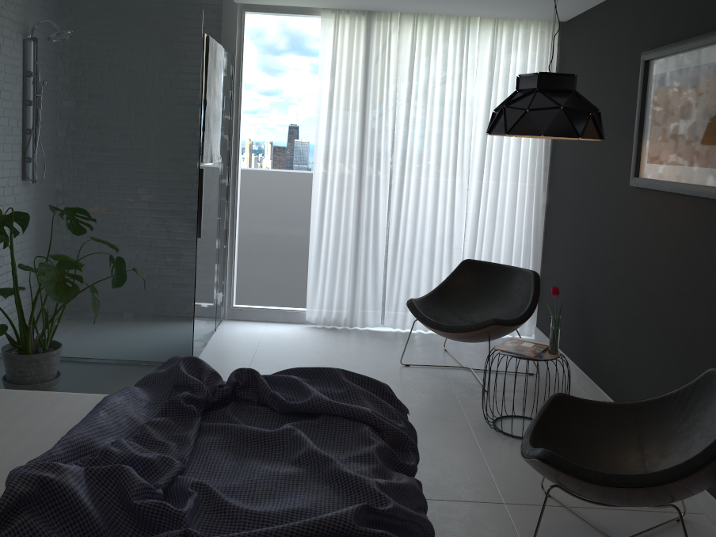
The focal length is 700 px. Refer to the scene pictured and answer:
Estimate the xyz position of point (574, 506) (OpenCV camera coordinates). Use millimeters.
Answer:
(922, 1009, 3095)

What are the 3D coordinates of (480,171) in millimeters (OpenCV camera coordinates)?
(953, -757, 5431)

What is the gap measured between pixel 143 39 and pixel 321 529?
3386 millimetres

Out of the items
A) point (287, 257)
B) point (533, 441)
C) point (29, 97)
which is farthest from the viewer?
point (287, 257)

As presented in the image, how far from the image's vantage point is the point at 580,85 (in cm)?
482

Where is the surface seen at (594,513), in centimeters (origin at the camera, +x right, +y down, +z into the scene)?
(99, 102, 305)

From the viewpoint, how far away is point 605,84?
4.35 m

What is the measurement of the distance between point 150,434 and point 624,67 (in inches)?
131

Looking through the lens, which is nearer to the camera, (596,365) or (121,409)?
(121,409)

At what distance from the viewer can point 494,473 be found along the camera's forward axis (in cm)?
335

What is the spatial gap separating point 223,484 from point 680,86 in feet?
9.16

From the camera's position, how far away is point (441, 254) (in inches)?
219

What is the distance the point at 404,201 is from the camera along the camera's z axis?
5.52 m

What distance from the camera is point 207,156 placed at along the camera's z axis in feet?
14.6

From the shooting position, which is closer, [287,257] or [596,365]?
[596,365]

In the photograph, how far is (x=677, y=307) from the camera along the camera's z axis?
11.1 ft

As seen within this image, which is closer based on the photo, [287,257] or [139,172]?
[139,172]

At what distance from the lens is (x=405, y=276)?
5.63m

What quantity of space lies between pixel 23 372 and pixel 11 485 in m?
2.34

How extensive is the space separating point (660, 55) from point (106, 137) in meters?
3.19

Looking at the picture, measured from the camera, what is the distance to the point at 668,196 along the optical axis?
11.5 ft

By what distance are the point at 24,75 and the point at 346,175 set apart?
239 cm

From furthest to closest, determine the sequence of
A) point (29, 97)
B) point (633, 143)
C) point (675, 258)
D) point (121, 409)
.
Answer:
point (29, 97)
point (633, 143)
point (675, 258)
point (121, 409)
